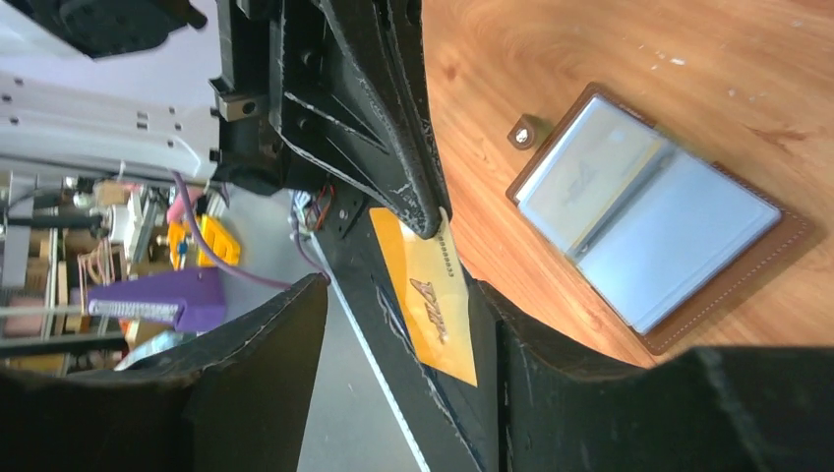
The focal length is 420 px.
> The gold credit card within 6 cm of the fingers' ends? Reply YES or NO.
YES
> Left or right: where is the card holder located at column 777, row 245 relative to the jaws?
Right
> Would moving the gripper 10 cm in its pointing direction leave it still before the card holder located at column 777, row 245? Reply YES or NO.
NO
